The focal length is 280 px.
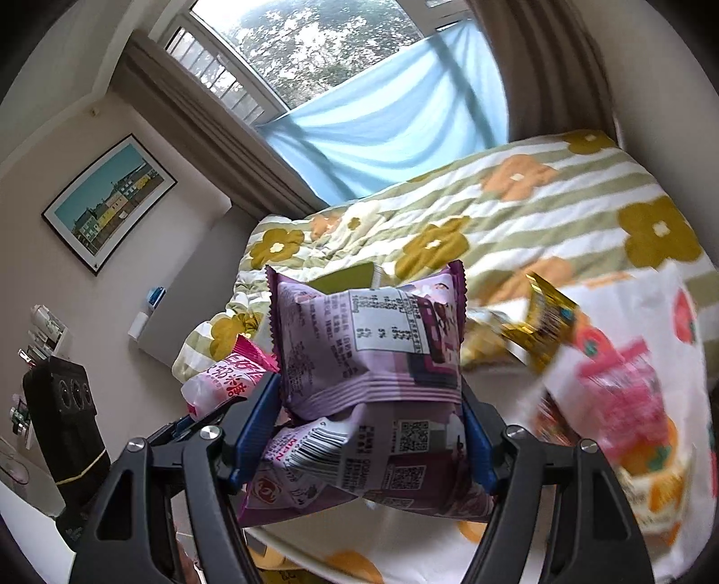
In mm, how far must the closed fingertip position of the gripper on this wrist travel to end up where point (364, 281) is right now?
300

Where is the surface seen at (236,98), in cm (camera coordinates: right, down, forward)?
(-73.7, -123.7, 116.5)

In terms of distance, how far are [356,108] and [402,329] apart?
1.481 metres

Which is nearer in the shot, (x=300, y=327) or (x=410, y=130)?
(x=300, y=327)

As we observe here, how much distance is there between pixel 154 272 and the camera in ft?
3.648

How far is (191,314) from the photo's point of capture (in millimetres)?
1153

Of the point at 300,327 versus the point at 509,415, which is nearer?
the point at 300,327

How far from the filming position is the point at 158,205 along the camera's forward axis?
1163mm

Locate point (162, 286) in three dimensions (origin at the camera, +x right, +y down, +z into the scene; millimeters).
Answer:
(-1000, -100, 1133)

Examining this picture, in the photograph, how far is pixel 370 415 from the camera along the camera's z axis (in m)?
0.074

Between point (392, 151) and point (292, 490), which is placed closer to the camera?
point (292, 490)

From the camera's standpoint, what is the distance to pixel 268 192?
1.486 m

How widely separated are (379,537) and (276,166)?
166.3cm

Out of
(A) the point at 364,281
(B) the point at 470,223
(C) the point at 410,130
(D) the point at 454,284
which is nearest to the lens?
(D) the point at 454,284

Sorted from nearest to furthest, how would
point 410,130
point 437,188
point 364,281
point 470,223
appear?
point 364,281
point 470,223
point 437,188
point 410,130

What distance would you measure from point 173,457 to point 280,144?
5.638 feet

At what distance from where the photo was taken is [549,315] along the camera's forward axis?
0.270m

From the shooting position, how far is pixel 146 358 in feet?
3.265

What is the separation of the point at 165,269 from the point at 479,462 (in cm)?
153.1

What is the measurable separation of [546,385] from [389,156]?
4.627 ft

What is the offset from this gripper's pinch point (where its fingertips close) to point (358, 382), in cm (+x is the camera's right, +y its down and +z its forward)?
(-0.2, -1.5, -5.1)

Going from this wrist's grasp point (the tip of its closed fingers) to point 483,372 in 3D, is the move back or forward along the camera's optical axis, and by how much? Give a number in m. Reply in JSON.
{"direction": "forward", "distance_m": 0.156}

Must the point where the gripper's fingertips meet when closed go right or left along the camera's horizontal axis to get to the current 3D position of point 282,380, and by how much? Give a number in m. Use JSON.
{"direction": "left", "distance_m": 0.031}

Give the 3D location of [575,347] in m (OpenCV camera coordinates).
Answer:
(0.266, 0.050, 0.263)

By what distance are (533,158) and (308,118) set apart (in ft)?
3.765

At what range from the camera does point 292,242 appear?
4.297ft

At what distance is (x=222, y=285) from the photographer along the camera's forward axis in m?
1.305
